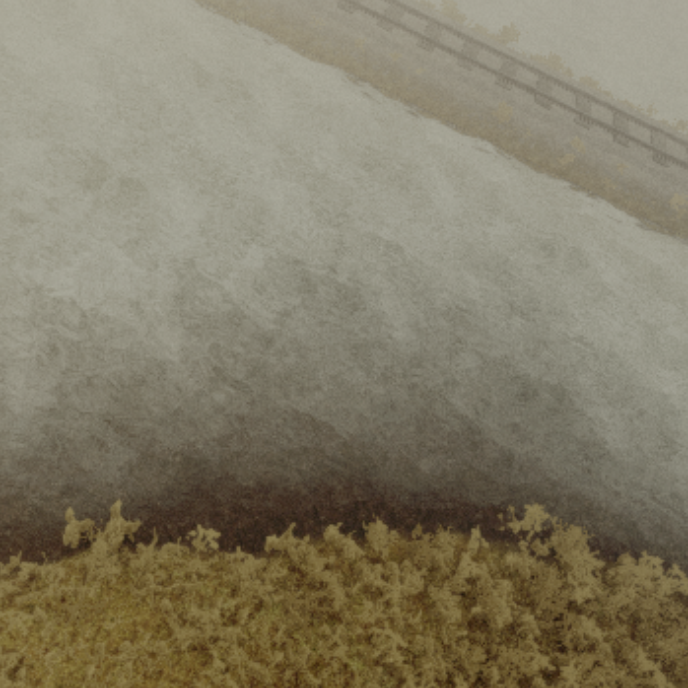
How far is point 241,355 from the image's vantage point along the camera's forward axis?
11610mm

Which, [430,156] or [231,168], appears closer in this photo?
[231,168]

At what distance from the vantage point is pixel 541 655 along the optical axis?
9860 mm

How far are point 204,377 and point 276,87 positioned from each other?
978cm

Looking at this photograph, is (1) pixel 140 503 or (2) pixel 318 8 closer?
(1) pixel 140 503

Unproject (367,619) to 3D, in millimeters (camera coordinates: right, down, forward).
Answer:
(331, 3814, 9380)

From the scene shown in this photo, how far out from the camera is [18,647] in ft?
26.7

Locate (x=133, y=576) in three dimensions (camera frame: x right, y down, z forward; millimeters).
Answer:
(-2857, 3090, 8968)

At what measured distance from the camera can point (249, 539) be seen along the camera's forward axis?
9.76 m

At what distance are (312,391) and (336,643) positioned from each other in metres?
4.06

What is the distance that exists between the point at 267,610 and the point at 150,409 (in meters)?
3.56

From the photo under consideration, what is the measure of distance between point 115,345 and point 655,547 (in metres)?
10.4

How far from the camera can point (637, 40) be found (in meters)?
28.8

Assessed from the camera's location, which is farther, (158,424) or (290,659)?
(158,424)

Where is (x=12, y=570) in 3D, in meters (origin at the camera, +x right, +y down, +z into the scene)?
(-4.28, 2.87, 8.55)

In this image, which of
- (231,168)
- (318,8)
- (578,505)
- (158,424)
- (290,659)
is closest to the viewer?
(290,659)

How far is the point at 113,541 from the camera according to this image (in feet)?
28.9

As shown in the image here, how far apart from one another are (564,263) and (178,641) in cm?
1269

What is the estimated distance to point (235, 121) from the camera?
15579mm

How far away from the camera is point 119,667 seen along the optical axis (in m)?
8.37

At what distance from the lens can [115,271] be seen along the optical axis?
11.8 meters

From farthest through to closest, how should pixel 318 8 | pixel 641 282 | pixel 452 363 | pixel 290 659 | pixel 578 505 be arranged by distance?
pixel 318 8, pixel 641 282, pixel 452 363, pixel 578 505, pixel 290 659

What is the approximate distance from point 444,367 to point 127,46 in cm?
1186
